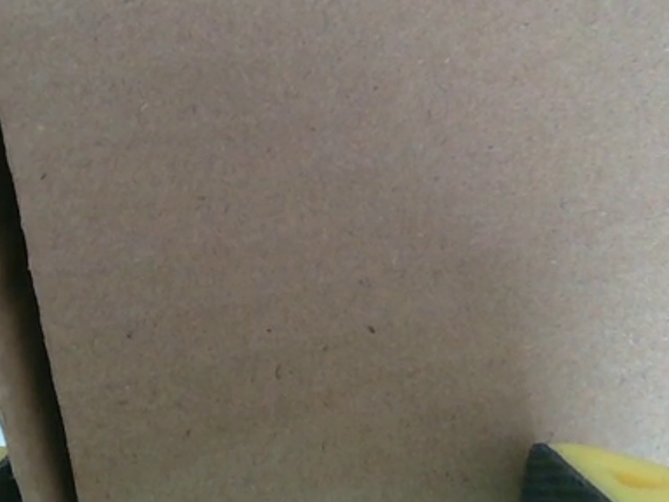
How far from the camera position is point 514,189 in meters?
0.091

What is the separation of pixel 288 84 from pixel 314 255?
0.069ft

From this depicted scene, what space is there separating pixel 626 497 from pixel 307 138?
52 mm

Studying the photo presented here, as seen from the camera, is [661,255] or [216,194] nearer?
[216,194]

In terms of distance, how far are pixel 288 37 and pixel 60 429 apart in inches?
2.22

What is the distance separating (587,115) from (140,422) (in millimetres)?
70

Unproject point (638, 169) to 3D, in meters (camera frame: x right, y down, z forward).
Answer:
(0.042, -0.011, 0.097)

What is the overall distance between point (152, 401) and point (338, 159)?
0.037m

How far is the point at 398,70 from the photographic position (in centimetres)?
8.2

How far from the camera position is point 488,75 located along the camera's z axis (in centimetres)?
8.6

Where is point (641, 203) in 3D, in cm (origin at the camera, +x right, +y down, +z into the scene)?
(4.3, -0.7, 9.8)

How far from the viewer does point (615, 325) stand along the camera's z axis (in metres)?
0.101

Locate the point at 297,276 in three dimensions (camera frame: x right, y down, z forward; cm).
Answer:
(-0.5, 0.3, 8.5)

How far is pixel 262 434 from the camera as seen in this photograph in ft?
0.292

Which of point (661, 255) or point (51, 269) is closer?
point (51, 269)

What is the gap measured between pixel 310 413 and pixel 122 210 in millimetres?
36

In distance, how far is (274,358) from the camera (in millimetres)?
87

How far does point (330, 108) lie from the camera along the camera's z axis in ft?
0.266

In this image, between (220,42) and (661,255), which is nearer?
(220,42)

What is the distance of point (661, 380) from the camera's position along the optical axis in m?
0.107

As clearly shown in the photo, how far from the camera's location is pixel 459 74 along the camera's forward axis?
0.085 metres
